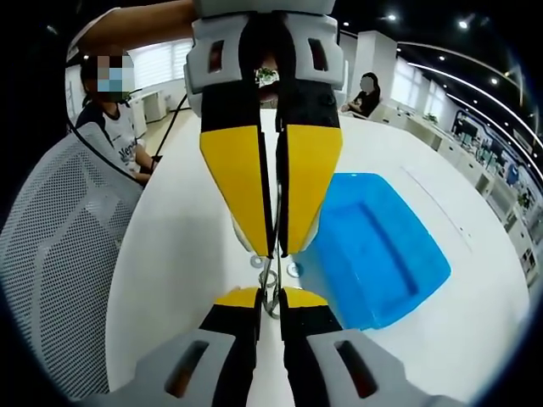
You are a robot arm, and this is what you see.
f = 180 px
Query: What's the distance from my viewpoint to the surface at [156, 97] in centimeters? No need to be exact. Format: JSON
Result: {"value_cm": 265}
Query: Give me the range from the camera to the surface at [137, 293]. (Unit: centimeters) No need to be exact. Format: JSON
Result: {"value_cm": 12}
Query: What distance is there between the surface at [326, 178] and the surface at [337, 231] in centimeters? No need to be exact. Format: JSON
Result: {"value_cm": 16}
